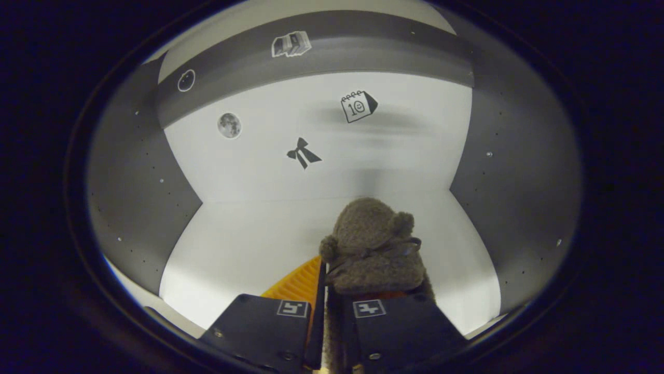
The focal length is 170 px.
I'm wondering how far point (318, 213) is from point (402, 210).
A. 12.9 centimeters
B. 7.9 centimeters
A. 12.9 centimeters
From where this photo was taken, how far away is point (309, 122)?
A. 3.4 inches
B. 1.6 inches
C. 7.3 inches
C. 7.3 inches
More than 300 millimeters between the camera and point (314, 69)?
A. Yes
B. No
B. No
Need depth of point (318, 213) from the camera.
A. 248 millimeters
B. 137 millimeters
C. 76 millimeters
A. 248 millimeters
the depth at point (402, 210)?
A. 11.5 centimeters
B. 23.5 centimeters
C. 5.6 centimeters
B. 23.5 centimeters
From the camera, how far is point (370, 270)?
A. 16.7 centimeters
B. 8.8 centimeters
B. 8.8 centimeters
